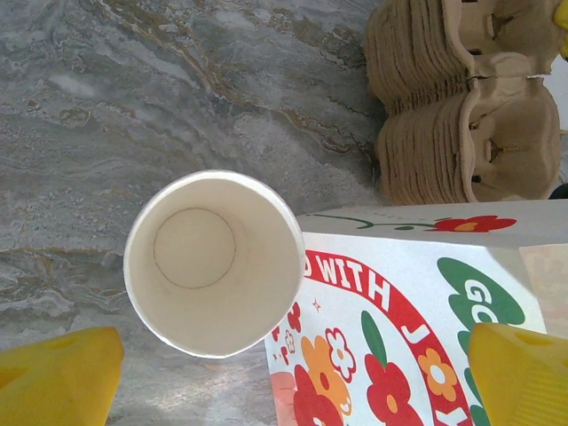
Prompt: camera to the spot at (213, 119) distance pls
Use centimetres.
Response: 32.6 cm

Prompt: In the actual world, the spot at (140, 80) is how far from the spot at (112, 27)? Use centimetres.
Response: 4.9 cm

Prompt: From where this photo was taken, how far away is the spot at (112, 27)? Use centimetres.
Response: 29.5 cm

Prompt: Seen from the camera, which is farther off, the spot at (255, 220) or the spot at (104, 247)?
Response: the spot at (104, 247)

